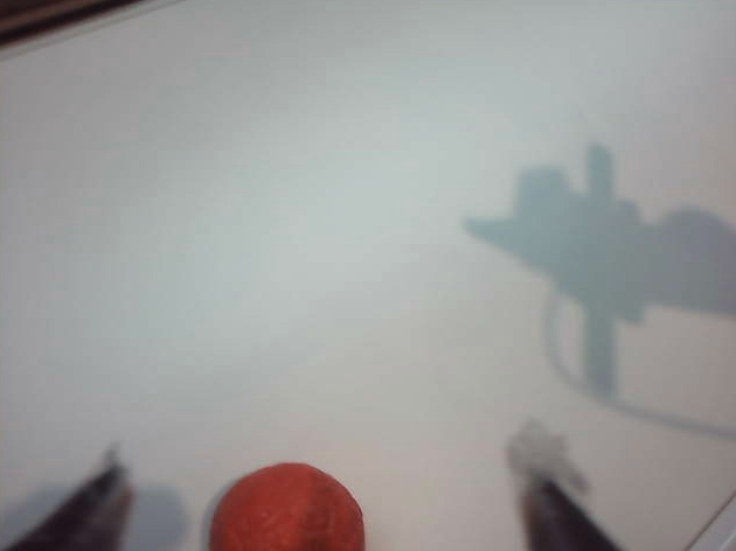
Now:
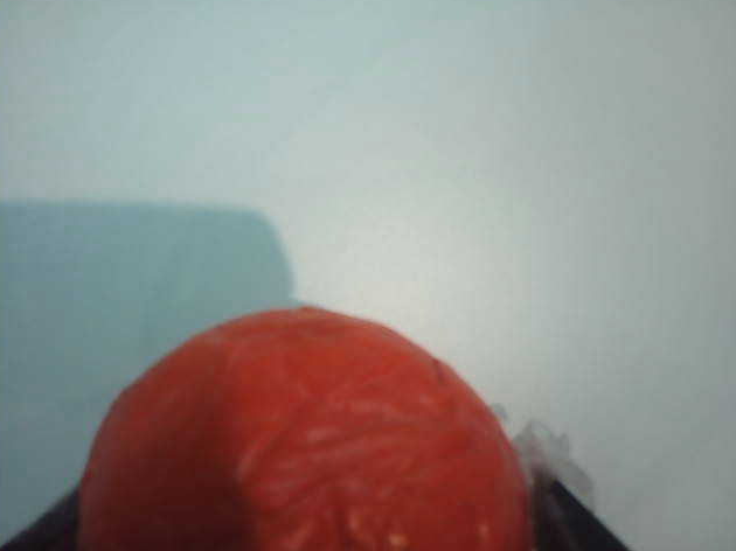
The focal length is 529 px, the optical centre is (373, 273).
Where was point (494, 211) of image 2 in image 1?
[386, 429]
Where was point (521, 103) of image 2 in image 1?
[396, 382]
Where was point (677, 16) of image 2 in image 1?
[460, 344]
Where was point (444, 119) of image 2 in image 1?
[364, 390]
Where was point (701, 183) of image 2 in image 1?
[478, 414]
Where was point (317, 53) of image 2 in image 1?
[312, 366]
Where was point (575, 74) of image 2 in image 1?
[418, 370]
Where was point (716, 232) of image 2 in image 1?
[487, 436]
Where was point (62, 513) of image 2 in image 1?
on the gripper
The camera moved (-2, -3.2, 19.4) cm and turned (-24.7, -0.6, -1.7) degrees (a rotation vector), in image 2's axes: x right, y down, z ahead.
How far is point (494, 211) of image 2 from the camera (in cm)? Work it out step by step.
Match in image 1: (386, 429)
Lens distortion: small
With the camera's turn undone = (386, 429) rotated by (24.7, 0.6, 1.7) degrees = (390, 197)
Disparity in x = 390 - 494 = -104 px
Pixels from centre = 390 - 373 = 17 px
Depth = (focal length * move right - pixels from centre * move ahead) / disparity = (529 * (-2) - 17 * 19.4) / (-104) = (-1058 - 329.8) / (-104) = -1387.8 / (-104) = 13.3 cm
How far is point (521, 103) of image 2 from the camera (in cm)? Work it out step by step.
Match in image 1: (396, 382)
Lens distortion: small
With the camera's turn undone = (396, 382) rotated by (24.7, 0.6, 1.7) degrees = (402, 151)
Disparity in x = 402 - 521 = -119 px
Pixels from centre = 402 - 373 = 29 px
Depth = (focal length * move right - pixels from centre * move ahead) / disparity = (529 * (-2) - 29 * 19.4) / (-119) = (-1058 - 562.6) / (-119) = -1620.6 / (-119) = 13.6 cm
